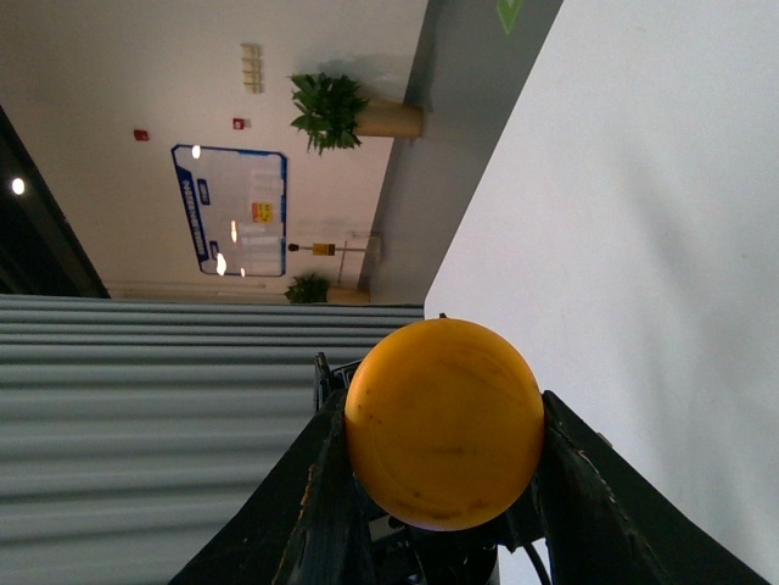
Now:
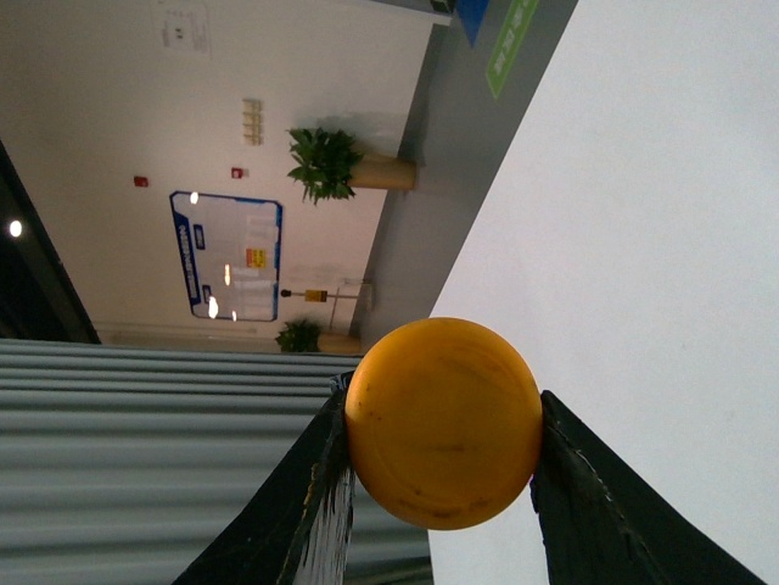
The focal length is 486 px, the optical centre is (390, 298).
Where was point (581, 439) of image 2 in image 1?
on the gripper
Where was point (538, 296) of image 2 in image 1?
[563, 220]
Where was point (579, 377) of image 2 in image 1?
[609, 301]
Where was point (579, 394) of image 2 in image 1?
[609, 319]
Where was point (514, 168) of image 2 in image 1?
[536, 84]
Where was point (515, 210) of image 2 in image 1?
[537, 129]
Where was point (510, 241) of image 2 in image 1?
[531, 165]
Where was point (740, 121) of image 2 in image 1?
out of view
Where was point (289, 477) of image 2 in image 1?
on the gripper
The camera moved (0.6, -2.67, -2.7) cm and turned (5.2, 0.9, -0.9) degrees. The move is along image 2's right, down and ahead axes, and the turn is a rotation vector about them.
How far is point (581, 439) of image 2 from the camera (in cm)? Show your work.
Match in image 1: it moves with the camera, so can't triangulate
Depth by eye ≈ 8.3 cm
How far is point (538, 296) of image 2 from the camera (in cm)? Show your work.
Match in image 1: (563, 220)
Lens distortion: small
Corrected for the turn = (563, 220) rotated by (-5.2, -0.9, 0.9) degrees = (554, 268)
Disparity in y = 268 − 296 = -28 px
Pixels from centre = 268 − 298 = -30 px
Depth = (focal length × move down − pixels from centre × move ahead) ÷ disparity = (486 × (-2.67) − (-30) × (-2.7)) ÷ (-28) = (-1297.62 − 81) ÷ (-28) = -1378.62 ÷ (-28) = 49.2 cm
